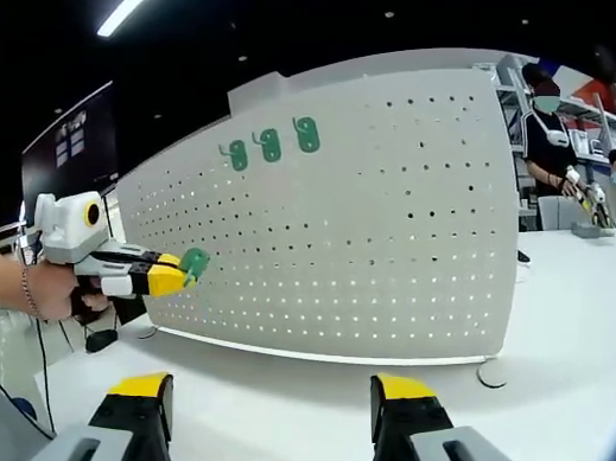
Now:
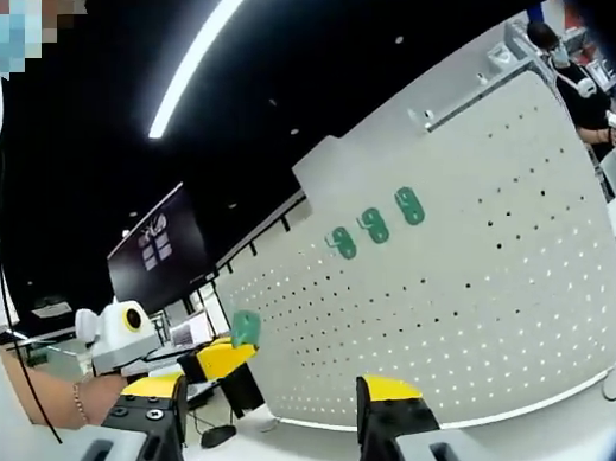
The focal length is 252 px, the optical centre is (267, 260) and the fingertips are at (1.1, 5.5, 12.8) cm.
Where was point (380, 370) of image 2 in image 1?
[267, 300]
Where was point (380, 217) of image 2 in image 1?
[277, 138]
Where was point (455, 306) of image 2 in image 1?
[349, 253]
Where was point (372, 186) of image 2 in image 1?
[278, 110]
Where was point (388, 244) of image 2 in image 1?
[279, 165]
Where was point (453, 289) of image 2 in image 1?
[348, 235]
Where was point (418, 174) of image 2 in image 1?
[325, 111]
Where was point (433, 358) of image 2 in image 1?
[322, 300]
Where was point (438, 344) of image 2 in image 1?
[329, 287]
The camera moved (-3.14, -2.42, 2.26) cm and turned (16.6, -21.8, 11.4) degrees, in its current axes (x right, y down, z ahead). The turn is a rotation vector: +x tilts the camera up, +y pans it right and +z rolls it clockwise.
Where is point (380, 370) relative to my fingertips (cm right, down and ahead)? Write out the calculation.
In image 1: (267, 300)
Lens distortion: too large to triangulate
Depth by eye ≈ 31.1 cm
Right of the camera ≈ 16.2 cm
Down from the camera ≈ 15.9 cm
Offset = (right, down, depth) - fingertips = (16.2, 15.9, 31.1) - (1.1, 5.5, 12.8) = (15.1, 10.4, 18.3) cm
Would closing now pinch that exact spot? no
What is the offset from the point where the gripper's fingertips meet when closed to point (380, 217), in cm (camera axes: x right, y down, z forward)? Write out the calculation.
In image 1: (277, 138)
Lens distortion: too large to triangulate
Depth by eye ≈ 28.0 cm
Right of the camera ≈ 13.6 cm
Down from the camera ≈ -5.2 cm
Offset = (right, down, depth) - fingertips = (13.6, -5.2, 28.0) - (1.1, 5.5, 12.8) = (12.5, -10.7, 15.2) cm
Would closing now pinch that exact spot? no
